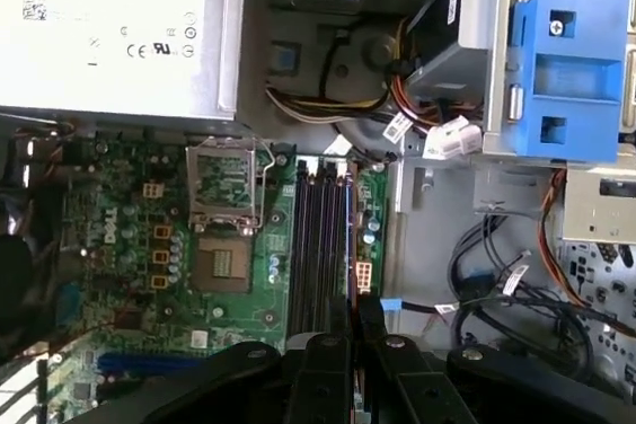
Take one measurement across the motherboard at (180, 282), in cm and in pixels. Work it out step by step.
True span ~ 22.9 cm
Edges: (71, 280), (378, 288)
Span in pixels = sqrt((378 - 71)**2 + (288 - 280)**2) = 307 px
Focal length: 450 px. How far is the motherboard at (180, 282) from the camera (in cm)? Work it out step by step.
Depth = focal length * true span / span in pixels = 450 * 22.9 / 307 = 33.6 cm
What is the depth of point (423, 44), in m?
0.251
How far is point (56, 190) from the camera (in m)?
0.272
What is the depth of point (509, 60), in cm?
18.7
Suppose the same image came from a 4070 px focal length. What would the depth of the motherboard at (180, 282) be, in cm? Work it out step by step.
Depth = focal length * true span / span in pixels = 4070 * 22.9 / 307 = 303.6 cm
